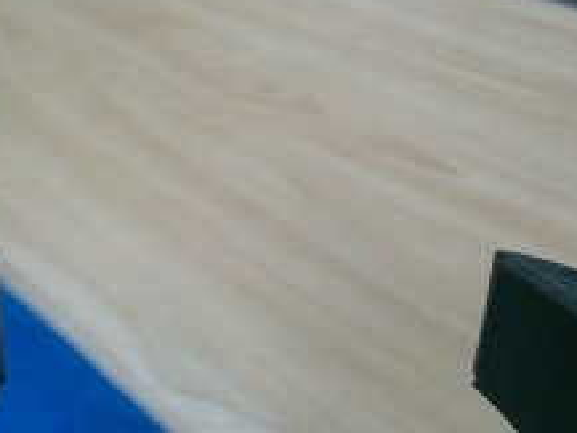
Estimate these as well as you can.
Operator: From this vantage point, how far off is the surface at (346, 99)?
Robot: 12.0 in
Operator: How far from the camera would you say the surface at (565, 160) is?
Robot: 11.4 in
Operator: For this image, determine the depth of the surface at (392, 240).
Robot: 9.6 in
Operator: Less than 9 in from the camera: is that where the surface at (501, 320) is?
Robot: yes
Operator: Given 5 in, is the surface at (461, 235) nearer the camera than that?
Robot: no
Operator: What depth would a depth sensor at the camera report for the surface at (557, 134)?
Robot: 12.0 in
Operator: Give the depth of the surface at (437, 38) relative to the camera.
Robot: 14.0 in
